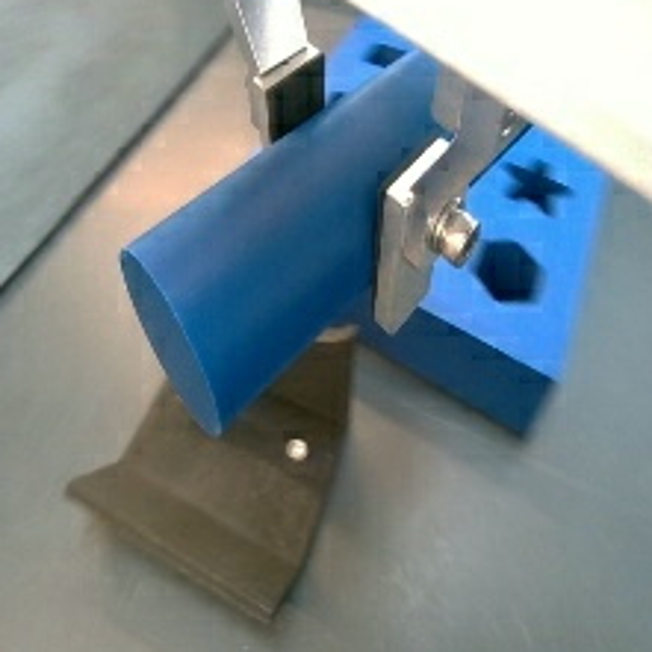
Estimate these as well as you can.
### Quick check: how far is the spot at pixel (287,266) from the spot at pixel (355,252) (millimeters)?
20 millimeters

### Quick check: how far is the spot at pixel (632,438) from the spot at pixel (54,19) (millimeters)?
503 millimeters

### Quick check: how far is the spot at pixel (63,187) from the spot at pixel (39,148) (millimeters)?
27 millimeters

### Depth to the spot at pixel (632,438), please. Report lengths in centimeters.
28.3 centimeters

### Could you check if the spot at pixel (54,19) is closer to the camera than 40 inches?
yes

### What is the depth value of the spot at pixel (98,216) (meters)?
0.380 meters

